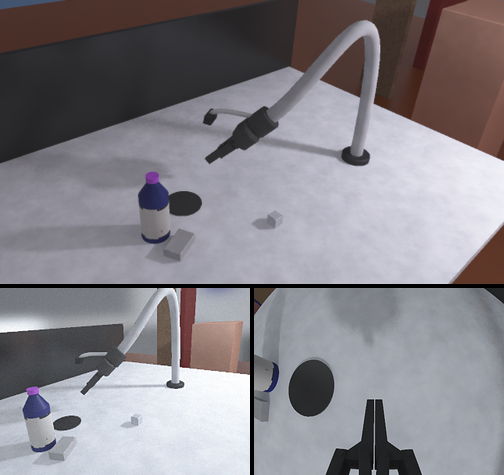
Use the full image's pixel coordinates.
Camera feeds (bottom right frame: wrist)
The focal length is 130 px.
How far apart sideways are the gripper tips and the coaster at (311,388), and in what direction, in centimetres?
left: 10.7
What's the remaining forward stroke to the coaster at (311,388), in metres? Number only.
0.074
